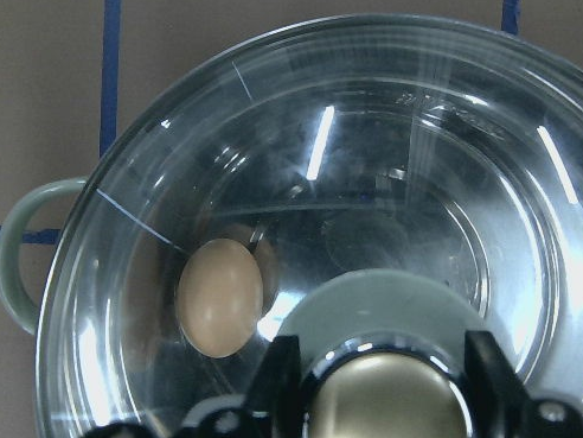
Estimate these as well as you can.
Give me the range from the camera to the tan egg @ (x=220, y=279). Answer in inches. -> Somewhere near 10.5 inches.
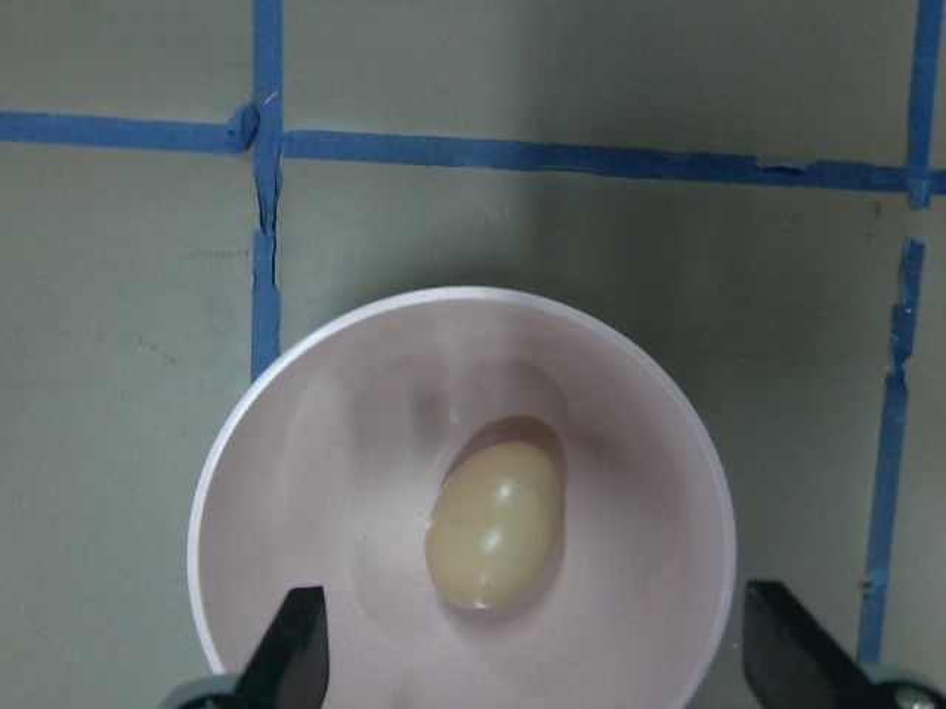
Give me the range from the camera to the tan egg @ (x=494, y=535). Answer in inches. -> Somewhere near 8.7 inches.
